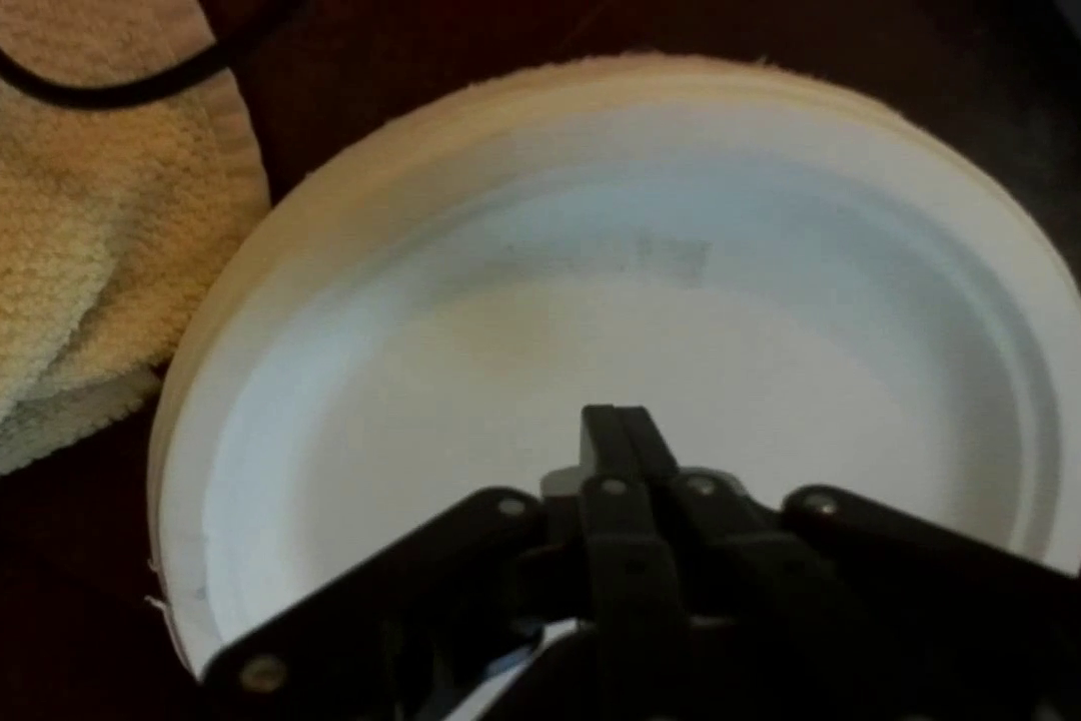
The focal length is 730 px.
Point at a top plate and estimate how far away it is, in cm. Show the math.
Pixel: (669, 233)
Edge pixels: (164, 392), (1074, 288)
Size in the image = √((1074 - 164)² + (392 - 288)²) = 916 px
True size ≈ 21.4 cm
Depth = focal length · true size / size in the image = 730 · 21.4 / 916 = 17.1 cm
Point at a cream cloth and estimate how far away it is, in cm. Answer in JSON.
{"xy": [46, 221], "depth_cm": 16.1}
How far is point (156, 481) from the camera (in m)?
0.18
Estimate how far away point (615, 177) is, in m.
0.16
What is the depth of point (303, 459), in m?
0.19
